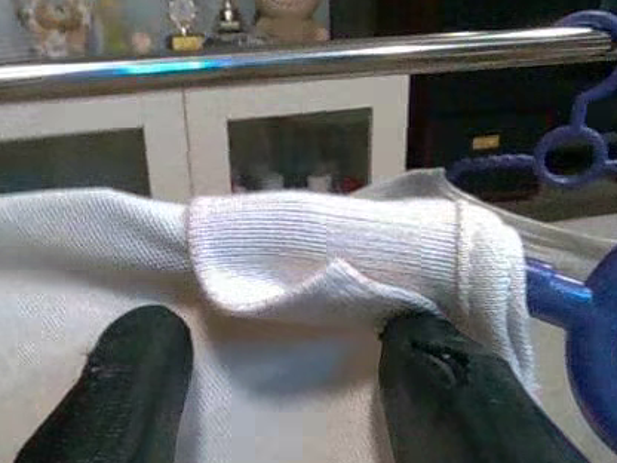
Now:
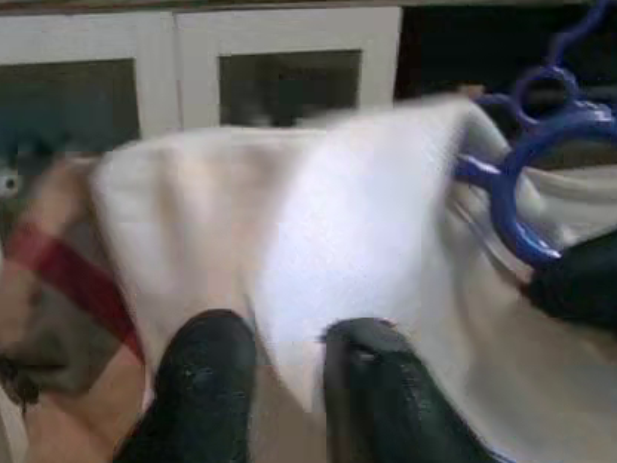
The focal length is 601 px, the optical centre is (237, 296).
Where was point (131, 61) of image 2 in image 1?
[140, 129]
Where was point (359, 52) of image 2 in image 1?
[369, 111]
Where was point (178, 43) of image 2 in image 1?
[187, 111]
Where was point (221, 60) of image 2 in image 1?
[230, 123]
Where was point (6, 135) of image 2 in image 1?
hidden
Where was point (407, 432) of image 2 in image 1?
on the gripper
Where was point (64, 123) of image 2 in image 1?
hidden
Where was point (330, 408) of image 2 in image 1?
on the gripper
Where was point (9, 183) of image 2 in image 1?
hidden
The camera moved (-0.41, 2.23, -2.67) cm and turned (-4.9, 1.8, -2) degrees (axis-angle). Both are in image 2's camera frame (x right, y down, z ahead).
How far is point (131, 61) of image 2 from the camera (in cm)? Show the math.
In image 1: (140, 129)
Lens distortion: small
Corrected for the turn = (140, 129) rotated by (4.9, -1.8, 2) degrees = (124, 67)
Shift in x = 124 - 131 = -7 px, too small to triangulate
Depth by eye: about 85.1 cm
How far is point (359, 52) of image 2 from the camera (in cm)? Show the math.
In image 1: (369, 111)
Lens distortion: small
Corrected for the turn = (369, 111) rotated by (4.9, -1.8, 2) degrees = (360, 59)
Shift in y = 59 - 52 = 7 px, too small to triangulate
Depth by eye: about 91.3 cm
